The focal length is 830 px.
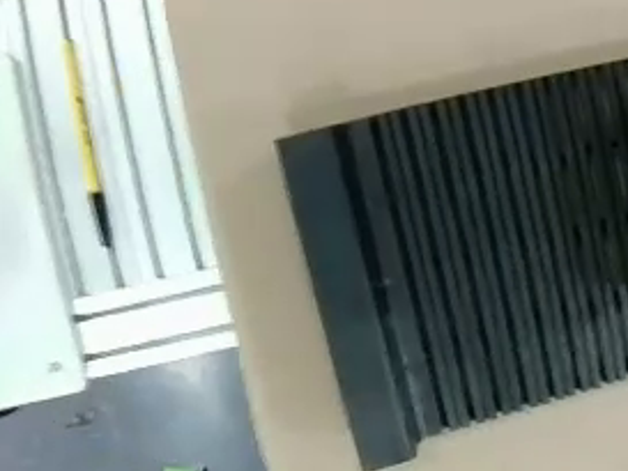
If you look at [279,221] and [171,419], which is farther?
[171,419]

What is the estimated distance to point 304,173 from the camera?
396 millimetres

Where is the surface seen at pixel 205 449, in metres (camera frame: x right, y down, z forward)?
(-0.190, 0.363, 1.371)

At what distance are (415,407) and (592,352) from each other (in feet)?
0.343

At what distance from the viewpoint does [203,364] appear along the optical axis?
135.6cm

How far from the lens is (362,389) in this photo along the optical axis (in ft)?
1.341

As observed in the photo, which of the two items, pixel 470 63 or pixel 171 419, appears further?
pixel 171 419

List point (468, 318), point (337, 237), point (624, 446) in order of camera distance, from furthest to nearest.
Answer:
point (624, 446) > point (468, 318) > point (337, 237)

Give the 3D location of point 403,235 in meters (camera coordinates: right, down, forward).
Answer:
(0.046, 0.000, 0.423)

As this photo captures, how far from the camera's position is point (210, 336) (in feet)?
1.934

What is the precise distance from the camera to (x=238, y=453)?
1.375 metres

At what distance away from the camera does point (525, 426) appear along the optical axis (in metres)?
0.461

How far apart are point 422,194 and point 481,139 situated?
43 mm

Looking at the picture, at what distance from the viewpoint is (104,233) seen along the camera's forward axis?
1.885ft

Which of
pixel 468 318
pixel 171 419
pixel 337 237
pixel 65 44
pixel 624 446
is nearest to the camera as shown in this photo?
pixel 337 237

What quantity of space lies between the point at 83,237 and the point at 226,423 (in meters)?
0.852

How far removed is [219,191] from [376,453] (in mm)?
161

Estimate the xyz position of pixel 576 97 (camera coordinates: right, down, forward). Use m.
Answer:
(0.139, -0.075, 0.421)

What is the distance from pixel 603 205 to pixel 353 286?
14.6cm

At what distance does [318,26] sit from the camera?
434 millimetres

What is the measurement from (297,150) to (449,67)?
0.345 ft

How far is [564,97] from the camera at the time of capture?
421mm

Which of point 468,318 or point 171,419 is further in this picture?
point 171,419
